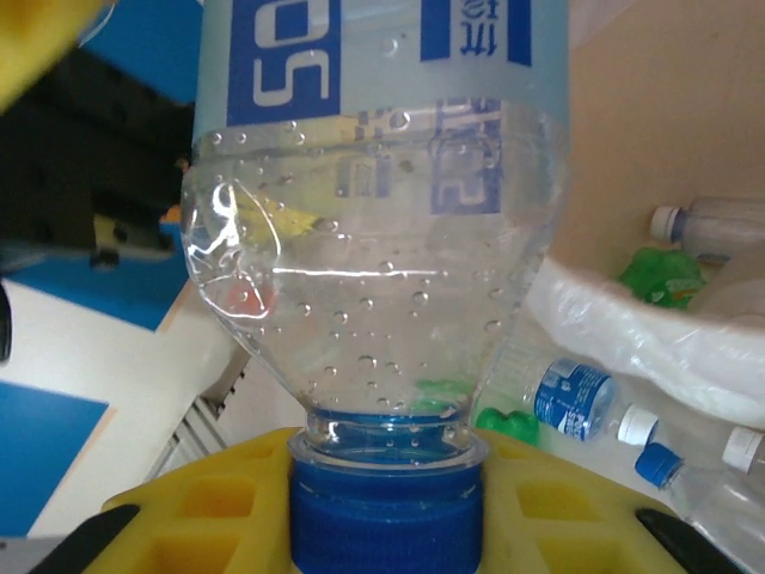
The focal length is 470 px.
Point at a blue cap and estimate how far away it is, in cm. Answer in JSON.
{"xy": [658, 463], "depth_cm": 35.8}
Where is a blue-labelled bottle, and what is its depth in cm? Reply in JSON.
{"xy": [375, 182], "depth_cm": 6.9}
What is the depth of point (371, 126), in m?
0.069
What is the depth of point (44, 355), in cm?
60.0
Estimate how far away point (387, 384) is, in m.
0.073
